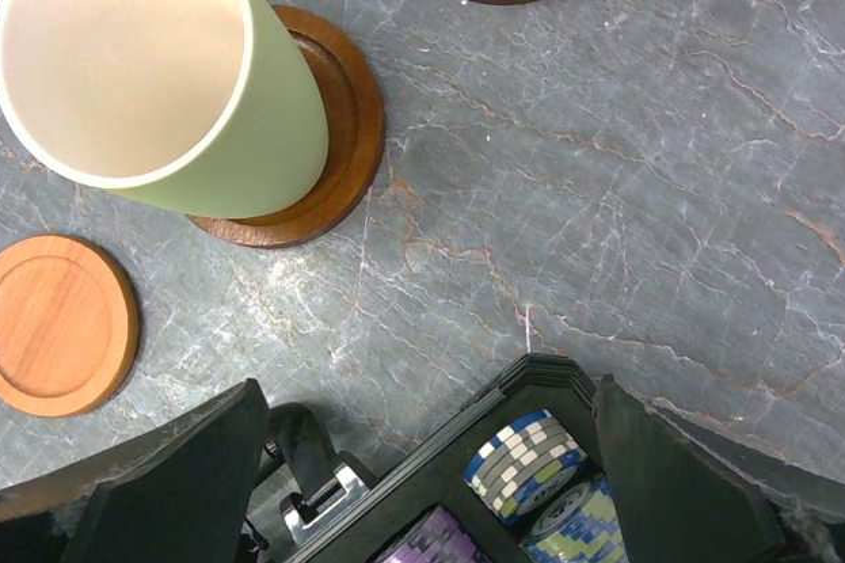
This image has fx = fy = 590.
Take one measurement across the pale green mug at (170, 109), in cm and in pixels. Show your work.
Actual size ≈ 10.3 cm
Edges: (2, 109), (323, 109)
Size in the image = 323 - 2 = 321 px
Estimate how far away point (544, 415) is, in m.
0.206
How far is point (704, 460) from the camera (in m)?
0.092
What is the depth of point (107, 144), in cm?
18.6
